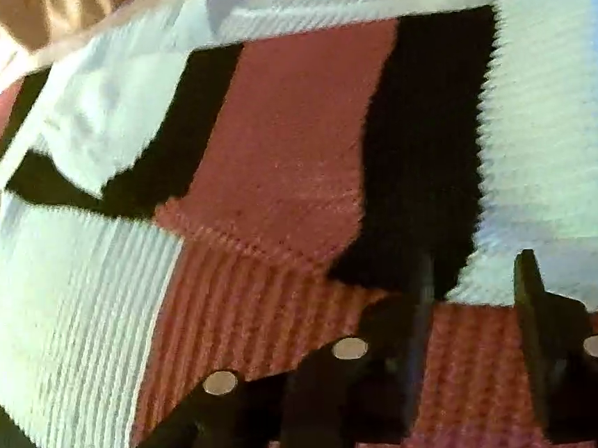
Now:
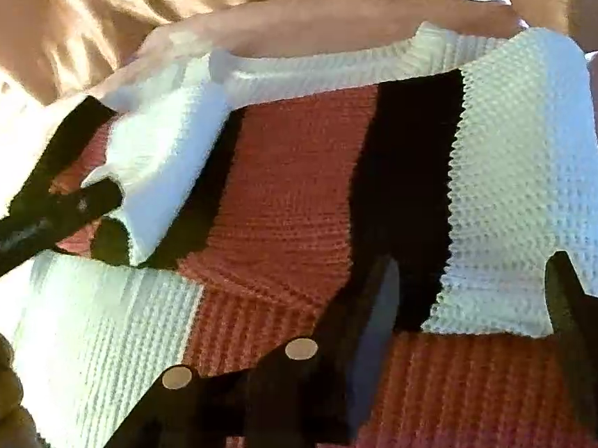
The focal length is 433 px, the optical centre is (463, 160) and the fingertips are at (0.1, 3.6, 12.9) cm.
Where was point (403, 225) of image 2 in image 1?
[424, 174]
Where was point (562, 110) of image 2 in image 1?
out of view
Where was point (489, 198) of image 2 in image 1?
[526, 146]
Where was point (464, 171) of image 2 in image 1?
[495, 115]
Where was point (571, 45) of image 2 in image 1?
out of view
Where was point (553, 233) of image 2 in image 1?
out of view
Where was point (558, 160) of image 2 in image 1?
out of view
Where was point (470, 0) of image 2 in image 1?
out of view
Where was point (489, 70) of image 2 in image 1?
[526, 6]
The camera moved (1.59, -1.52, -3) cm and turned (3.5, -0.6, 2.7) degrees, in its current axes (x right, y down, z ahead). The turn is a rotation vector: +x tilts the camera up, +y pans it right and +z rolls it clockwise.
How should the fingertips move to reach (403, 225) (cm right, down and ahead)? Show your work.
Same point in image 1: (424, 174)
Lens distortion: small
With the camera's turn undone = (424, 174) rotated by (-3.5, 0.6, -2.7) degrees = (430, 202)
Shift in x = 430 − 403 = 27 px
Pixels from centre = 430 − 463 = -33 px
Depth = (focal length × move right − pixels from centre × move ahead) ÷ shift = (433 × 1.59 − (-33) × (-3)) ÷ 27 = (688.47 − 99) ÷ 27 = 589.47 ÷ 27 = 21.8 cm
Right of the camera = (x − centre x) × depth ÷ focal length = (403 − 463) × 21.8 ÷ 433 = -3.0 cm
Down from the camera = (y − centre y) × depth ÷ focal length = (225 − 160) × 21.8 ÷ 433 = 3.3 cm
From the fingertips = (right, down, depth) − fingertips = (-3.0, 3.3, 21.8) − (0.1, 3.6, 12.9) = (-3.1, -0.3, 8.9) cm
Between the fingers? no
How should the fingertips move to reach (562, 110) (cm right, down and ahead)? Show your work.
Same point in image 1: out of view, so can't triangulate
Depth ≈ 21.8 cm
Right of the camera = (x − centre x) × depth ÷ focal length = (562 − 463) × 21.8 ÷ 433 = 5.0 cm
Down from the camera = (y − centre y) × depth ÷ focal length = (110 − 160) × 21.8 ÷ 433 = -2.5 cm
From the fingertips = (right, down, depth) − fingertips = (5.0, -2.5, 21.8) − (0.1, 3.6, 12.9) = (4.9, -6.1, 8.9) cm
Between the fingers? no
